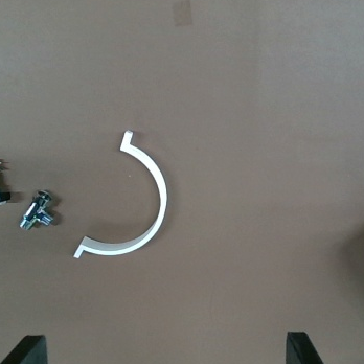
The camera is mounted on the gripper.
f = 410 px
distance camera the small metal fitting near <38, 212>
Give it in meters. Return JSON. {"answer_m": 0.571}
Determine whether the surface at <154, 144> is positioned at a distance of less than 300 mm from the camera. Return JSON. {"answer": false}
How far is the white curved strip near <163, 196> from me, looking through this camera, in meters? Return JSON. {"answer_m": 0.565}
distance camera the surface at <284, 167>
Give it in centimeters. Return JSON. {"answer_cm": 56.2}
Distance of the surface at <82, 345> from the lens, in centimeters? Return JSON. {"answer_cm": 63.1}
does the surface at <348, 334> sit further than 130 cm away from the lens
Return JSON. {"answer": false}
